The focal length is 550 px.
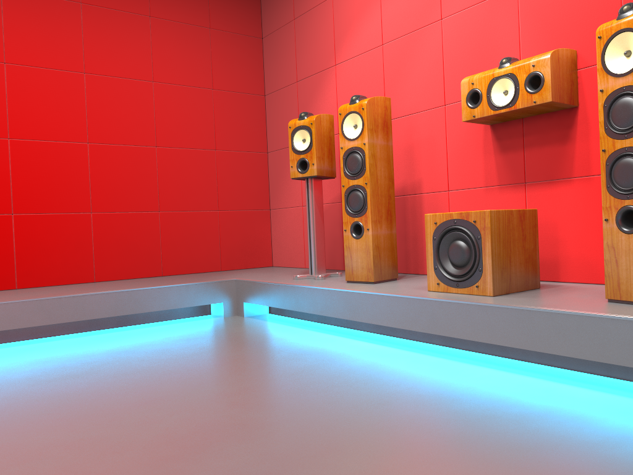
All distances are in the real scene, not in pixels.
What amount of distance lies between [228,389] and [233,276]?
197cm

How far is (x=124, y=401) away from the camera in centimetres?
189

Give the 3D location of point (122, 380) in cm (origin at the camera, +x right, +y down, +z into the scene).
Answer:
(-77, 56, 217)

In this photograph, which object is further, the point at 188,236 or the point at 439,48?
the point at 188,236

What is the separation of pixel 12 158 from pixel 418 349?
2935 millimetres

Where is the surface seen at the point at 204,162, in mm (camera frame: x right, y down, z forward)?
(-912, -606, 4457)

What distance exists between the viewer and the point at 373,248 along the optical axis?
9.78 feet

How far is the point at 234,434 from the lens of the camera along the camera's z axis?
5.01 ft

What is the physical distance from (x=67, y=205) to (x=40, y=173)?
0.89 feet

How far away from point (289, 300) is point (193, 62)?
7.58 feet

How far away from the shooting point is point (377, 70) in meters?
3.65

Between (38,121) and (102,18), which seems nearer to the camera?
(38,121)

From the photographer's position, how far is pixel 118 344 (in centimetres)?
289

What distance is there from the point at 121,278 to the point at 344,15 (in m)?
2.50

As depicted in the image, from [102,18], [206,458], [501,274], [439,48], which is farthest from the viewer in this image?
[102,18]

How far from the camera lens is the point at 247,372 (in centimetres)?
221

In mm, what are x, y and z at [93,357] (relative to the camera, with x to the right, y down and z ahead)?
(-1059, 570, 2598)

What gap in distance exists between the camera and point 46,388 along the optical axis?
2.10 m

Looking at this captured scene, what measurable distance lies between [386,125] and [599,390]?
71.2 inches

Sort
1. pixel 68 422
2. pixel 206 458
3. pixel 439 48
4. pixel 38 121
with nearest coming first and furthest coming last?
pixel 206 458, pixel 68 422, pixel 439 48, pixel 38 121

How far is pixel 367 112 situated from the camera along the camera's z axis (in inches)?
117

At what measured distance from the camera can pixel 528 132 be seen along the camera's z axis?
9.11 ft

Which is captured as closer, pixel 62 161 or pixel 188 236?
pixel 62 161
